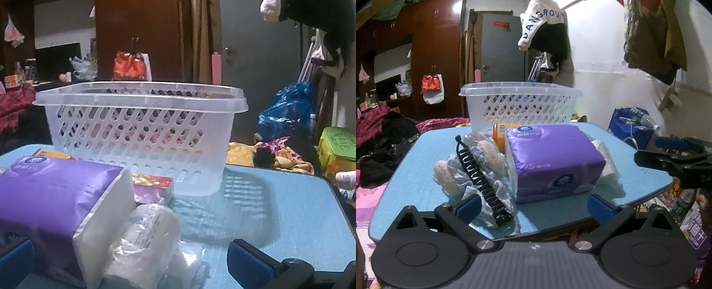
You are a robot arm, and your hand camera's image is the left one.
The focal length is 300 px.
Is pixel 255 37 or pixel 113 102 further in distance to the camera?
pixel 255 37

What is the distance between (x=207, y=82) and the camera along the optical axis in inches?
110.16

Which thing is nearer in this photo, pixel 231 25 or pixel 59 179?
pixel 59 179

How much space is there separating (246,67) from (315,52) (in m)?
1.28

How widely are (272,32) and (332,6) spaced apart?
145.3cm

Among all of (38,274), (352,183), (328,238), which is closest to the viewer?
(38,274)

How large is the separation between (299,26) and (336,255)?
8.866 feet

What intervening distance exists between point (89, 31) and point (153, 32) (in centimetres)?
94.0

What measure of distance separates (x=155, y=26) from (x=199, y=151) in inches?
91.30

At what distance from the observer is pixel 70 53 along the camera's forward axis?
112.93 inches

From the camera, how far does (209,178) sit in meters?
0.38

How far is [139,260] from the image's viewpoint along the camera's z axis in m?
0.20

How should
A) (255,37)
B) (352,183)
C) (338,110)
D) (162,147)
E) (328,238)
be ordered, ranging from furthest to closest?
(255,37), (338,110), (352,183), (162,147), (328,238)

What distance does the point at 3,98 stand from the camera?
144.5 centimetres

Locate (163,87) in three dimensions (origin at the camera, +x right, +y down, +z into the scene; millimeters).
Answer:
(-23, -95, 507)

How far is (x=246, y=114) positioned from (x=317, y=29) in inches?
57.46

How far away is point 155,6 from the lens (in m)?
2.40

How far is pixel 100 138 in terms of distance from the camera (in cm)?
38.4

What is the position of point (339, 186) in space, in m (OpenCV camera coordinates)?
(0.629, 0.146, 1.057)

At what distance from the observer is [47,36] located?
3.12m

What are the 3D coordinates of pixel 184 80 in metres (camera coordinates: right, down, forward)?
(0.061, -0.551, 2.590)

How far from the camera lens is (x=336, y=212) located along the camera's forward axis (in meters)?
0.36

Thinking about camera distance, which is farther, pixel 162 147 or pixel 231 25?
pixel 231 25
